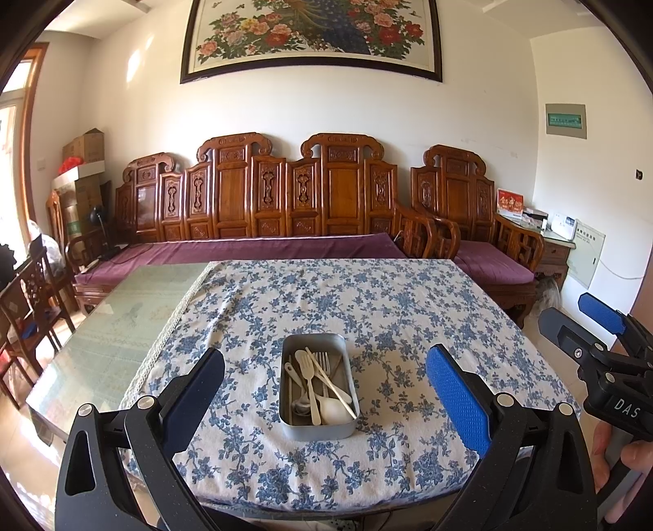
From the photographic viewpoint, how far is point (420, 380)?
0.447 m

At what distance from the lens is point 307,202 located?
1.504 meters

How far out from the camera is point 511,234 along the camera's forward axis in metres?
1.336

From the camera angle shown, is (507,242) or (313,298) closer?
(313,298)

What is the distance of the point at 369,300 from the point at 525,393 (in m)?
0.491

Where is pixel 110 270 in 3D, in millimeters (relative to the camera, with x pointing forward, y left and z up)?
(1072, 1265, 43)

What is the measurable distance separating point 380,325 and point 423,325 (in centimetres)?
11.4

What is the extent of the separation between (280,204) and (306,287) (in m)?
0.909

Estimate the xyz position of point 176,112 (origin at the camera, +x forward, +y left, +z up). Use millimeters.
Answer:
(1241, 1054, 1166)

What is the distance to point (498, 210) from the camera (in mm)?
1540

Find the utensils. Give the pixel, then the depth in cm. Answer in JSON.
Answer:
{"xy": [328, 382], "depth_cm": 42.2}

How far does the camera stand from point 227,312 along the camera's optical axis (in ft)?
2.086

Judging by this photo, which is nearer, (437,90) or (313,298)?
(313,298)

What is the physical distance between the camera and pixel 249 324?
0.599 m

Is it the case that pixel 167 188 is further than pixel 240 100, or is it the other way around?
pixel 167 188

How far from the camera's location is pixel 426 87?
1.248m

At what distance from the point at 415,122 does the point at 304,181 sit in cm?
86.5

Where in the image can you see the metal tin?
(285,392)

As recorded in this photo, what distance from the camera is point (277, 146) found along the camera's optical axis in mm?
1433
